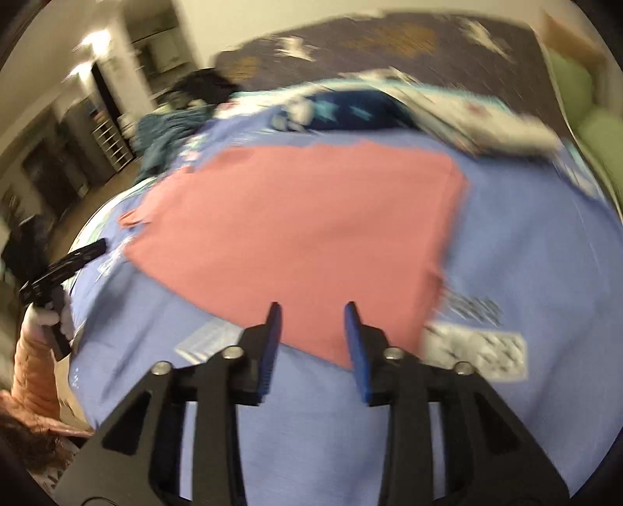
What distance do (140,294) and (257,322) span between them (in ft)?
0.571

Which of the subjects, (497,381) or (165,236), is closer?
(497,381)

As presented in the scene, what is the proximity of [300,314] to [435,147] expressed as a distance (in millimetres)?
308

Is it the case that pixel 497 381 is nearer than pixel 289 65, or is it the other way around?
pixel 497 381

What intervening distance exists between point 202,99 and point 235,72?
29.4 centimetres

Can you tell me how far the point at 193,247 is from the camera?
0.865 ft

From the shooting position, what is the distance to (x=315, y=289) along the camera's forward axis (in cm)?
19.4

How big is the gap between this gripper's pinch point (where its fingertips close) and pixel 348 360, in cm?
5.3

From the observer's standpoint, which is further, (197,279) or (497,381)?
(197,279)

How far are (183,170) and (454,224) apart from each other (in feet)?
2.604

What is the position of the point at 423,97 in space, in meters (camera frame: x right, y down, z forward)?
(0.238, -0.321, 0.401)

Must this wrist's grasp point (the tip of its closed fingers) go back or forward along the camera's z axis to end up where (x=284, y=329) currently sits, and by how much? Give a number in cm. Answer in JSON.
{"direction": "forward", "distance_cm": 4.7}

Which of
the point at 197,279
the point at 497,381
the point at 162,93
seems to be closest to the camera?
the point at 497,381

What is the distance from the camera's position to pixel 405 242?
0.204 m

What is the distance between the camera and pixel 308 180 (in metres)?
0.299

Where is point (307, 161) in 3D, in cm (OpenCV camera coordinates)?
(-0.7, -12.3, 33.2)

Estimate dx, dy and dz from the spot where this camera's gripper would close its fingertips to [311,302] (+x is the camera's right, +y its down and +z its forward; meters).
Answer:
(-0.002, 0.008, 0.058)

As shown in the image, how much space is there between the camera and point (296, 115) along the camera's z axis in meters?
0.500

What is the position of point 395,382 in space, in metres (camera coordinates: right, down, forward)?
(0.026, 0.043, 0.064)

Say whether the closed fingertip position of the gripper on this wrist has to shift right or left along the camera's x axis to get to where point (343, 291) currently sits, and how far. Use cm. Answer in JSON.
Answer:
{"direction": "right", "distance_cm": 2.4}

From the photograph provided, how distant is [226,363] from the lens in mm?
71

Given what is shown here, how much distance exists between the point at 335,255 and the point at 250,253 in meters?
0.087

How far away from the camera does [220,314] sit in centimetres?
19.6

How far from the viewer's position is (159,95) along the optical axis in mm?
2164

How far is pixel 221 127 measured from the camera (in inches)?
33.61

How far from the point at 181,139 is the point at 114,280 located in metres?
0.801

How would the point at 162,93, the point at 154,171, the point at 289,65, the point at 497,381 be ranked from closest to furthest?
the point at 497,381 → the point at 154,171 → the point at 289,65 → the point at 162,93
